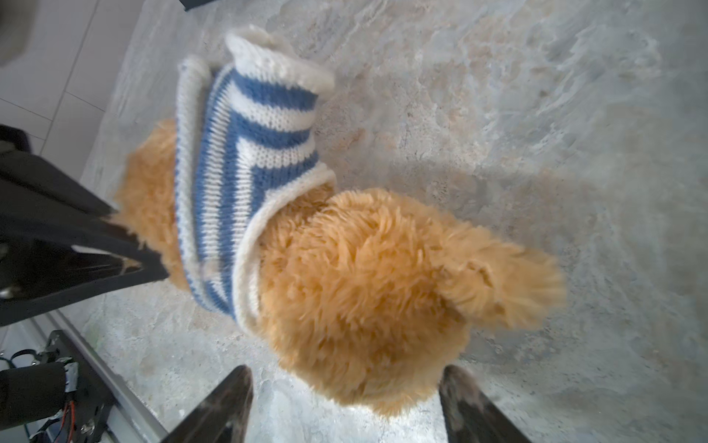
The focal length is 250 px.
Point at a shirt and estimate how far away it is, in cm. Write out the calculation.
Location: (237, 172)
Opposite edges: (175, 177), (332, 179)
Apparent size = sqrt((332 - 175)^2 + (179 - 177)^2) = 157 px
Actual size ≈ 7.0 cm
Depth = focal length * actual size / apparent size = 250 * 7.0 / 157 = 11.1 cm
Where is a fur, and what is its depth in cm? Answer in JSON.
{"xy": [364, 287], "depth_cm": 9.4}
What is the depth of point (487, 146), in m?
0.177
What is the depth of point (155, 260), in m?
0.131
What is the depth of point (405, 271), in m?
0.091
